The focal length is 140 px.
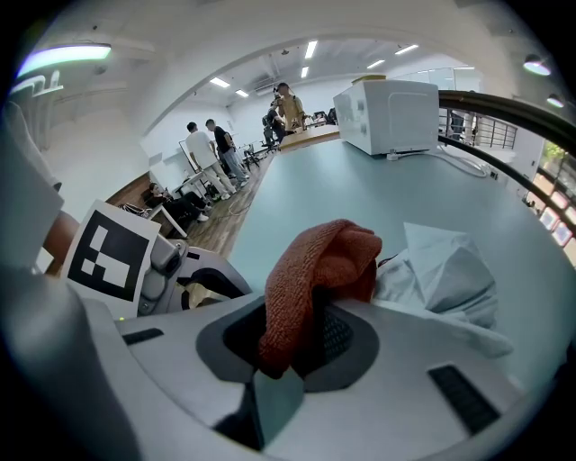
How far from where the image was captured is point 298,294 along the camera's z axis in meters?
0.074

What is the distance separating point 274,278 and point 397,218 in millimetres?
239

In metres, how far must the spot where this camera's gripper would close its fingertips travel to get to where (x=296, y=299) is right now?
0.036

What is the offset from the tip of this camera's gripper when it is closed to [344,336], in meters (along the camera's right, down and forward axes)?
(0.036, 0.007, -0.048)

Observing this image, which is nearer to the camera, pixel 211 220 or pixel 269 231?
pixel 269 231

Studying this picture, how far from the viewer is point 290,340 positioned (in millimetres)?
67

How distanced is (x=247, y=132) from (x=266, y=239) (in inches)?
254.44

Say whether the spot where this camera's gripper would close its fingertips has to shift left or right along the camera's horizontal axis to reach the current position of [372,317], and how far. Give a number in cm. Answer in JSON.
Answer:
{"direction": "right", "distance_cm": 5.1}

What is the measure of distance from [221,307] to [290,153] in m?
0.876

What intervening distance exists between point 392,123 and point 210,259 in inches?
22.68

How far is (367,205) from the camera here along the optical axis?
253mm

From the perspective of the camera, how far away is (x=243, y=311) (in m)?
0.069

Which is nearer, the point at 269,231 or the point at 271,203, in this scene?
the point at 269,231

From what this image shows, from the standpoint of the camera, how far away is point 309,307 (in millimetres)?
74

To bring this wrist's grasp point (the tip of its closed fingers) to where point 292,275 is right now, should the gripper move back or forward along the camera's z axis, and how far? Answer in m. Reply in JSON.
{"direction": "back", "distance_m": 0.027}

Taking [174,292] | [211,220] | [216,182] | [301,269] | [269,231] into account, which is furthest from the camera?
[216,182]

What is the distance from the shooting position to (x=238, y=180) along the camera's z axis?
3379mm

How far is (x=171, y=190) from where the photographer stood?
2.446 m

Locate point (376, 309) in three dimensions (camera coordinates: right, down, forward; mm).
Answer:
(51, 50, 65)

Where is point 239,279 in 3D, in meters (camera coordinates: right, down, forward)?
(-0.065, 0.070, 0.161)

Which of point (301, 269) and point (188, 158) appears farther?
point (188, 158)

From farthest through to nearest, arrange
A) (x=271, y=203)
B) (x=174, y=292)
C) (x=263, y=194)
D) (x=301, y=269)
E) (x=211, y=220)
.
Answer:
(x=211, y=220) → (x=263, y=194) → (x=271, y=203) → (x=174, y=292) → (x=301, y=269)

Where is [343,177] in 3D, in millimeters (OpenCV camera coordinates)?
(153, -135, 366)

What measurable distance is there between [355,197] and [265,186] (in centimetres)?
32.3

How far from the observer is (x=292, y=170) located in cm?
53.1

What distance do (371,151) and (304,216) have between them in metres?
0.348

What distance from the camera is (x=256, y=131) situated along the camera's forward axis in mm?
5010
